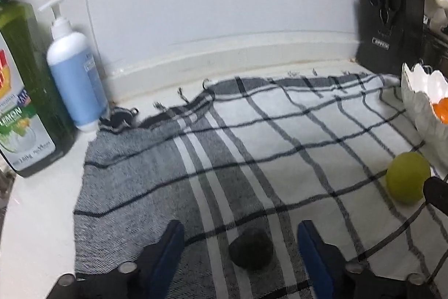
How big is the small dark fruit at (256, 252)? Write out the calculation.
True size ≈ 2.9 cm
Endpoints: (237, 236), (269, 264)
Size in the image = √((269 − 237)² + (264 − 236)²) = 43 px
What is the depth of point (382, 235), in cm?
15.6
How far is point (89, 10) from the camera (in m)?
0.199
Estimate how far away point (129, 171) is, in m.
0.204
